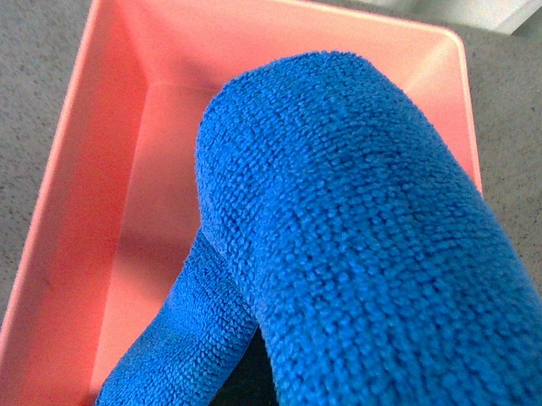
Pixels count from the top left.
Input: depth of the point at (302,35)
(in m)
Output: Roughly 0.251m from the viewpoint.
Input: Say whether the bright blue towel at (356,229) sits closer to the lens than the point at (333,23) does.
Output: yes
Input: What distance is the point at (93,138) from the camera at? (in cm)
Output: 20.8cm.
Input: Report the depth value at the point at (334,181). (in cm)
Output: Maybe 6.8cm.
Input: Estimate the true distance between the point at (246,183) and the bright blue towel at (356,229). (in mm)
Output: approx 27mm
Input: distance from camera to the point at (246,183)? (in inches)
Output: It's roughly 3.0in from the lens.
